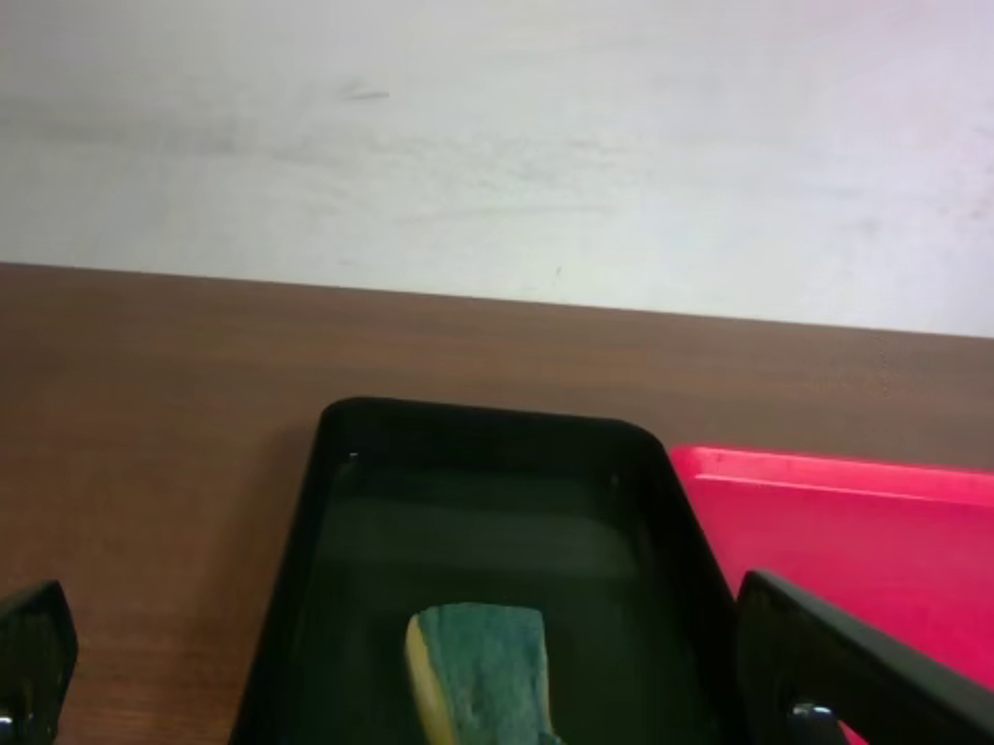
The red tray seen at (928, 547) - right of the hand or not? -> yes
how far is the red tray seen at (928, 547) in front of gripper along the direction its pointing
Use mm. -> 221 mm
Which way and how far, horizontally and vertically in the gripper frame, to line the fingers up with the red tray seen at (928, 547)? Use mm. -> 290 mm to the right / 178 mm down
